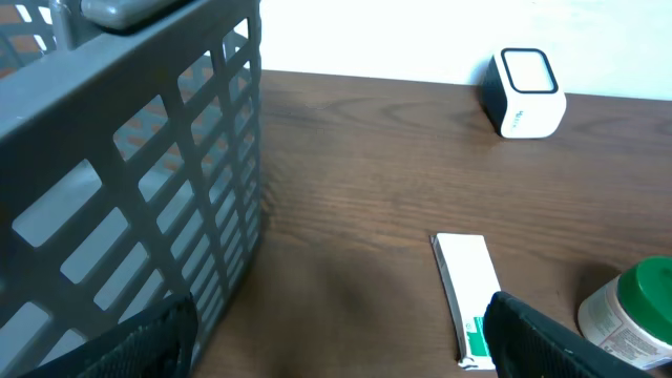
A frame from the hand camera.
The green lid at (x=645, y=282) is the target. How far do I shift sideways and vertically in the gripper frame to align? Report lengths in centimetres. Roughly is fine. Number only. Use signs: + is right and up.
(23, -10)
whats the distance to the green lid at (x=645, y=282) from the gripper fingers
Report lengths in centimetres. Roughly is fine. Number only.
29
